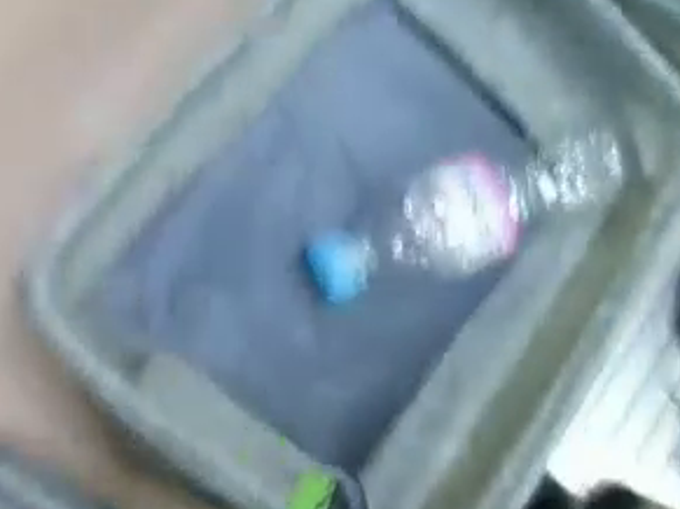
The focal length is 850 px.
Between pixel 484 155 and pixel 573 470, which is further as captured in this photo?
pixel 573 470

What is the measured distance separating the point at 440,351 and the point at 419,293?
1.28 inches

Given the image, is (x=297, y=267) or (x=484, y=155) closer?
(x=297, y=267)

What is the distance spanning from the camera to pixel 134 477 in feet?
1.289

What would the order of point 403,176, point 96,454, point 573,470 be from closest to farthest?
point 96,454 < point 403,176 < point 573,470

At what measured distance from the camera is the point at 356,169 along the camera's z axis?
43.2 centimetres

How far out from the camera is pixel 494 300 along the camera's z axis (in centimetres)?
44.7

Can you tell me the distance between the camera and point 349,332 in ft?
1.378

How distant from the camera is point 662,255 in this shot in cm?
39.4

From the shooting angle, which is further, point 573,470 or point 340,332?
point 573,470

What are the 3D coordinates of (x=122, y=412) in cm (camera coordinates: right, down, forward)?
(-8.2, 5.9, 30.8)

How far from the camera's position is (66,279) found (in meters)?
0.341

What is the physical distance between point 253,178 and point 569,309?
17.0 centimetres

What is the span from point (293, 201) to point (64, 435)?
0.160m

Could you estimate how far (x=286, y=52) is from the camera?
418 millimetres

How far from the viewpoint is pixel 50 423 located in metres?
0.382

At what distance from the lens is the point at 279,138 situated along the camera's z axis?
420mm

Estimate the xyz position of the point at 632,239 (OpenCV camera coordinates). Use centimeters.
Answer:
(14.6, -0.8, 40.7)

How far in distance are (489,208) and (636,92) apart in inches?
4.27

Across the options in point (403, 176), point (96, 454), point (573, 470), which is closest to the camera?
point (96, 454)

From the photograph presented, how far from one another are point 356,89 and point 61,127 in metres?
0.151

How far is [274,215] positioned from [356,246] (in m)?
0.046

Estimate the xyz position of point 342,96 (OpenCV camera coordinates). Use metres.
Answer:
(0.000, -0.081, 0.433)
